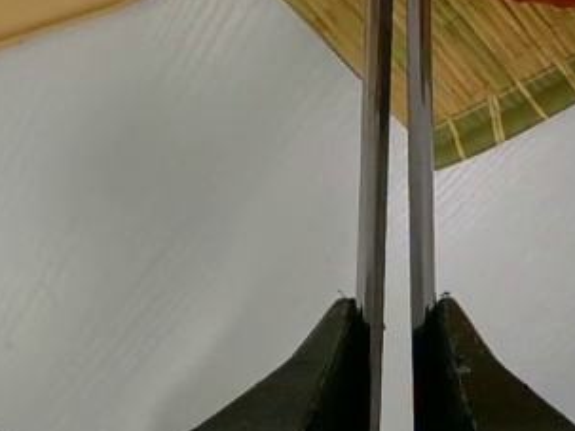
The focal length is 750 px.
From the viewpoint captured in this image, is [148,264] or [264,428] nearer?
[264,428]

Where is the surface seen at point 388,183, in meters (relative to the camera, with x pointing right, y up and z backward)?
(0.043, 0.014, -0.314)

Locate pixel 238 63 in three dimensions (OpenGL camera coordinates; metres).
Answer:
(-0.019, 0.062, -0.312)

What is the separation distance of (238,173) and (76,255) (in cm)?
9.4

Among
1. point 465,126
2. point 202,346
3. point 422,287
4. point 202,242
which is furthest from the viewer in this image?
point 202,346

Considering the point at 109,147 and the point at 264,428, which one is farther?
the point at 109,147

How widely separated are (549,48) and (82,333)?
26.6 cm

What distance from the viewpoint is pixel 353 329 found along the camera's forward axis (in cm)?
12.4

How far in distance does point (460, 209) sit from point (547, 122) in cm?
5.4

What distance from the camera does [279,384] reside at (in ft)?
0.334

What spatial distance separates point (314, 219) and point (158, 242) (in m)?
0.075

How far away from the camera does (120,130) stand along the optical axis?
337 millimetres

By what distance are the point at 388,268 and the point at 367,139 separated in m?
0.066

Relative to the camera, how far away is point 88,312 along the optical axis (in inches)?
15.24

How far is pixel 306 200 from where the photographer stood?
0.333 meters

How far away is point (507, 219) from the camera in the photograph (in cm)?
31.7

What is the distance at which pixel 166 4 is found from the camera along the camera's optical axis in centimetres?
30.7

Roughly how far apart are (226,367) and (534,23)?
227 mm

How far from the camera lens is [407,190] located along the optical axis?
12.58 inches

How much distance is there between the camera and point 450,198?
318mm

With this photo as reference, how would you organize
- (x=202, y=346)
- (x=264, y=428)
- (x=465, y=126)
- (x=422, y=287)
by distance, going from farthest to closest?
(x=202, y=346), (x=422, y=287), (x=465, y=126), (x=264, y=428)

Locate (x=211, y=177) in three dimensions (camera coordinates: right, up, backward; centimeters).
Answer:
(-3.2, 1.7, -33.9)

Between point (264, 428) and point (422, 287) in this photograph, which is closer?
point (264, 428)
